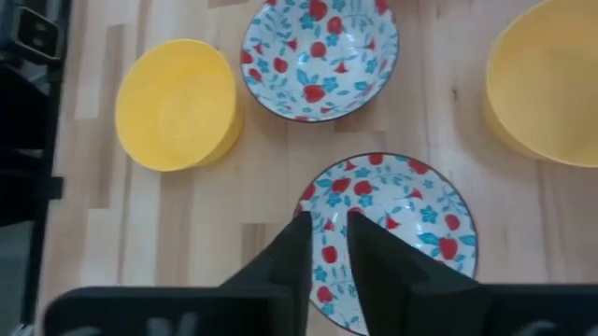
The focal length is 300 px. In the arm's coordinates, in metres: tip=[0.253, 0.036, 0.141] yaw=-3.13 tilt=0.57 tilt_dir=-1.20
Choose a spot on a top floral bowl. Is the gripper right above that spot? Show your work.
Top floral bowl: pixel (320, 45)
Spot straight below the gripper: (353, 222)
Error right in the image ≈ -0.024 m
Error up in the image ≈ 0.158 m
Image right, in the arm's axes = (cos(yaw), sin(yaw)) = (cos(-3.13), sin(-3.13)) = (-1.000, -0.012)
Image up, in the arm's axes = (-sin(yaw), cos(yaw)) = (0.012, -1.000)
Move = error right × image right + error up × image up = -0.024 × (-1.000, -0.012) + 0.158 × (0.012, -1.000) = (0.026, -0.158) m
Target = tip + move = (0.253, 0.036) + (0.026, -0.158) = (0.279, -0.122) m
Distance to move = √(0.026² + (-0.158)²) = 0.160 m
Lined up (within 0.02 m)? 0.160 ≥ 0.02, so no
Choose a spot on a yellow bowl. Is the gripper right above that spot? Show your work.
Yellow bowl: pixel (179, 117)
Spot straight below the gripper: (353, 222)
Error right in the image ≈ -0.172 m
Error up in the image ≈ 0.104 m
Image right, in the arm's axes = (cos(yaw), sin(yaw)) = (cos(-3.13), sin(-3.13)) = (-1.000, -0.012)
Image up, in the arm's axes = (-sin(yaw), cos(yaw)) = (0.012, -1.000)
Move = error right × image right + error up × image up = -0.172 × (-1.000, -0.012) + 0.104 × (0.012, -1.000) = (0.173, -0.102) m
Target = tip + move = (0.253, 0.036) + (0.173, -0.102) = (0.426, -0.066) m
Distance to move = √(0.173² + (-0.102)²) = 0.201 m
Lined up (within 0.02 m)? 0.201 ≥ 0.02, so no
